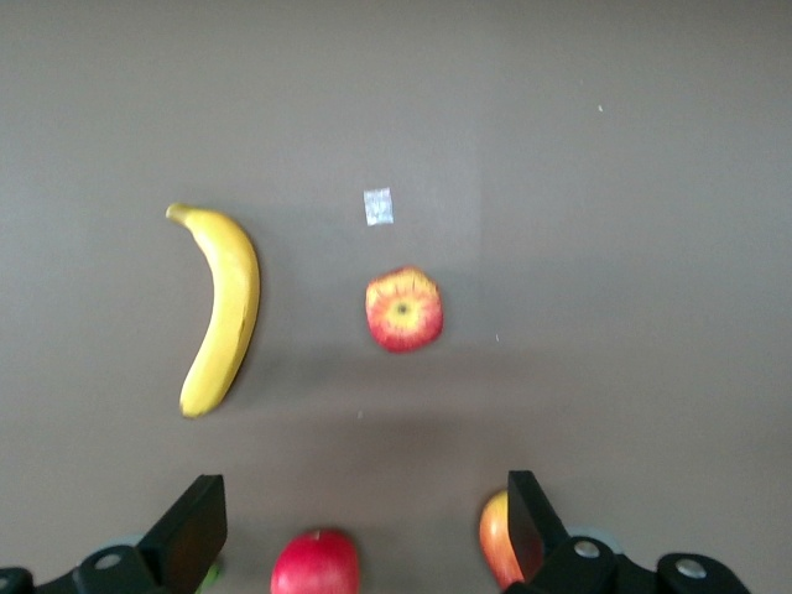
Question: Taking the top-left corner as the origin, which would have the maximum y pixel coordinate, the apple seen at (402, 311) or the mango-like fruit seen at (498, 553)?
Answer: The mango-like fruit.

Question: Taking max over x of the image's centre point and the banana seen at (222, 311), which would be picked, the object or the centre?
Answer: The centre.

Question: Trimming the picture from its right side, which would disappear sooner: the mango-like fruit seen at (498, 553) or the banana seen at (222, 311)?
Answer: The mango-like fruit.

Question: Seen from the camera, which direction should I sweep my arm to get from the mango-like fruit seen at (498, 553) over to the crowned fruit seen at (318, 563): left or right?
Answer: Left.

